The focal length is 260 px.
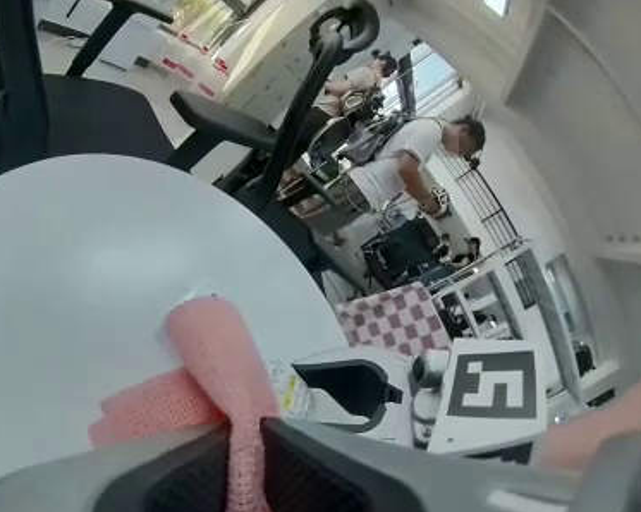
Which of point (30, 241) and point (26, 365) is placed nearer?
point (26, 365)

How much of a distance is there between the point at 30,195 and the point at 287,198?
3.712ft

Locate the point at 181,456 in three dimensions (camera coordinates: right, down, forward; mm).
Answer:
(-41, 63, 59)

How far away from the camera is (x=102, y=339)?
117 millimetres

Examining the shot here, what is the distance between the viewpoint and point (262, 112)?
290.8 centimetres

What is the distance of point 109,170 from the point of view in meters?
0.186

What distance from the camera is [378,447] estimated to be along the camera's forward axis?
7.2 centimetres

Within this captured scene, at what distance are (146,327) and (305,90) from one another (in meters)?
0.585

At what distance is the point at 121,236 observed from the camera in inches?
6.60

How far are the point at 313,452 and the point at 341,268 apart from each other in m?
0.666

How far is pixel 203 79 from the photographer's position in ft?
7.351

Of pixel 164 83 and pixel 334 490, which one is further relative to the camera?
pixel 164 83

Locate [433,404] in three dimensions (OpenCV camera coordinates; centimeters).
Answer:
(8.1, 9.5, 15.8)

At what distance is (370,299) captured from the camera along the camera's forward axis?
5.178ft

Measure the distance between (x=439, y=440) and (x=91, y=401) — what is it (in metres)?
0.200

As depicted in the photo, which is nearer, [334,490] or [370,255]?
[334,490]

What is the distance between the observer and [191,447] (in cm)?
6.6
